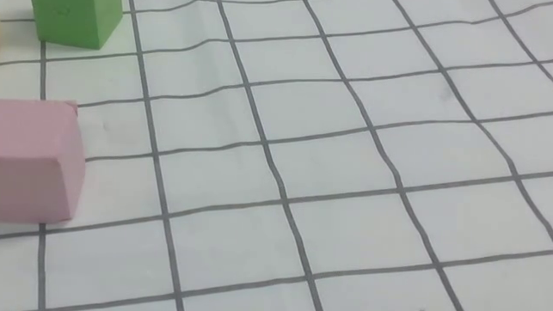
- Does the camera see the spot at (257, 59) at a greater distance than the spot at (348, 158)? (yes/no)
- Yes
- Tell me how far it is between the spot at (186, 285) and the spot at (348, 158). Use cm.
- About 9.5cm
- Please report the distance between the lens and the spot at (231, 152). Use cm.
- About 33.3cm
